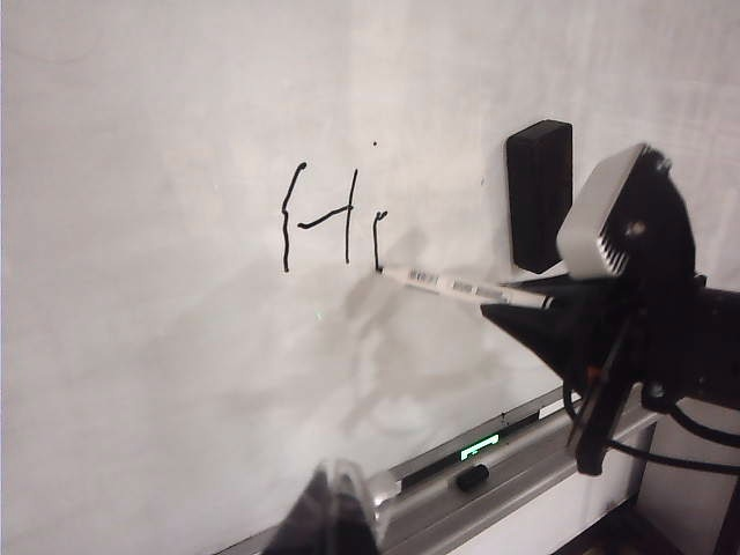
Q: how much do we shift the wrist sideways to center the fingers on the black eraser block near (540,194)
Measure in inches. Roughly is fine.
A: 5 inches to the right.
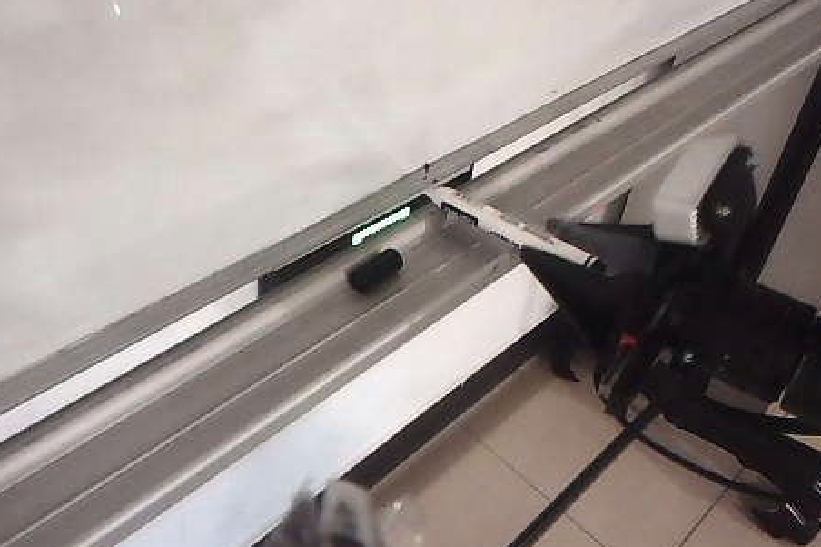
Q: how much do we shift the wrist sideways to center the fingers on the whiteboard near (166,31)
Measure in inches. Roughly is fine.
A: 3 inches to the left.
